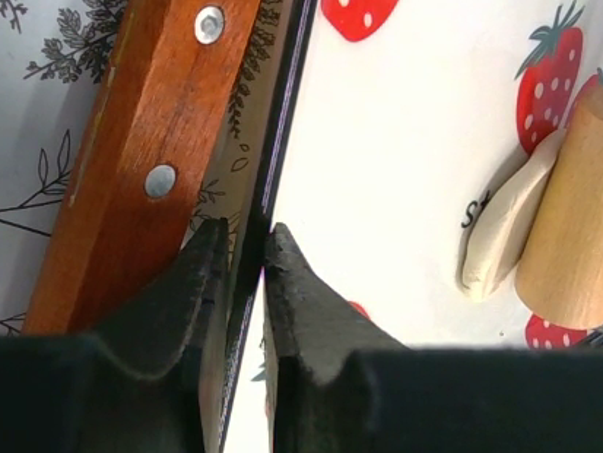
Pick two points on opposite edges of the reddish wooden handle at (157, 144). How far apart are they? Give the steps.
Actual size: about 2.4 cm
Endpoints: (89, 122), (207, 161)
Apparent size = sqrt((207 - 89)^2 + (161 - 122)^2) = 124 px
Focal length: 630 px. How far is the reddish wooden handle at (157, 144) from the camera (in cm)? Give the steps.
Depth = focal length * actual size / apparent size = 630 * 2.4 / 124 = 12.2 cm
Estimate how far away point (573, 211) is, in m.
0.241
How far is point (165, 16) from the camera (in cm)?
10.7
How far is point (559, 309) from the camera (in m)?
0.257
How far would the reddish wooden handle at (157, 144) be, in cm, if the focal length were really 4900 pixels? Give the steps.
Depth = focal length * actual size / apparent size = 4900 * 2.4 / 124 = 94.8 cm
